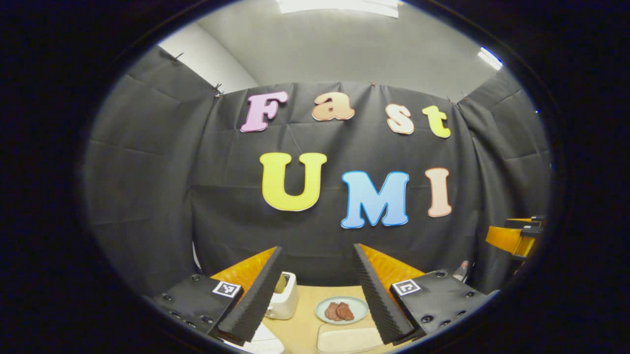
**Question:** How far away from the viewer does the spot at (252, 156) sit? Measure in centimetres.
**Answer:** 84.8 centimeters

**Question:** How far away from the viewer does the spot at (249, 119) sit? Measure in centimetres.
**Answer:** 89.5 centimeters

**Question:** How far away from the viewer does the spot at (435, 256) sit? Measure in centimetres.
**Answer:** 61.7 centimeters

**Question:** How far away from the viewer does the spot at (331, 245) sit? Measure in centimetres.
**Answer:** 73.2 centimeters

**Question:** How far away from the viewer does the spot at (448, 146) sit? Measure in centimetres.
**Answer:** 69.3 centimeters

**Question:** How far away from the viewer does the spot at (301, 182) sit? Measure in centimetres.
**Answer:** 81.2 centimeters

